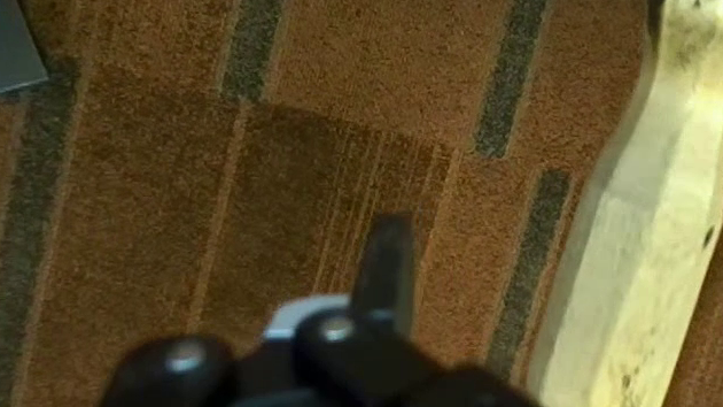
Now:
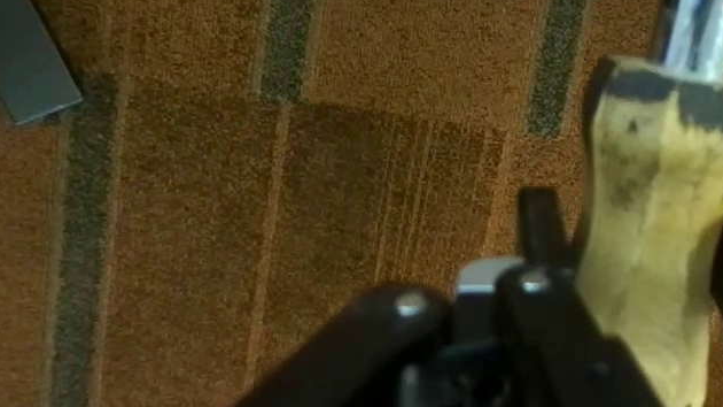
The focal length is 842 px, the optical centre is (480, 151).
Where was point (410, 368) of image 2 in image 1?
on the gripper
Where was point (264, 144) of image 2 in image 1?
[220, 140]
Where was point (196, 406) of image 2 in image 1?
hidden
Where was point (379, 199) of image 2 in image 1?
[327, 204]
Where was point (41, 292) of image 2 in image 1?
out of view
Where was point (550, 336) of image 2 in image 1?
on the gripper
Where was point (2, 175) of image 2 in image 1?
out of view
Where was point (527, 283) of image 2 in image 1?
on the gripper
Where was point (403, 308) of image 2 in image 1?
on the gripper
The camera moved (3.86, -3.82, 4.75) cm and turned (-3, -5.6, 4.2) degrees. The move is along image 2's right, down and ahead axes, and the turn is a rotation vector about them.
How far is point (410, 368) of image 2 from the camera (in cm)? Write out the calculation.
In image 1: it moves with the camera, so can't triangulate
Depth ~ 11.1 cm
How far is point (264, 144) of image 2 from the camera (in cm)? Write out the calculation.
In image 1: (220, 140)
Lens distortion: small
Corrected for the turn = (220, 140) rotated by (3, 5.6, -4.2) degrees = (306, 112)
Shift in x = 306 - 264 = 42 px
Pixels from centre = 306 - 480 = -174 px
Depth = (focal length * move right - pixels from centre * move ahead) / shift = (842 * 3.86 - (-174) * 4.75) / 42 = (3250.12 - (-826.5)) / 42 = 4076.62 / 42 = 97.1 cm
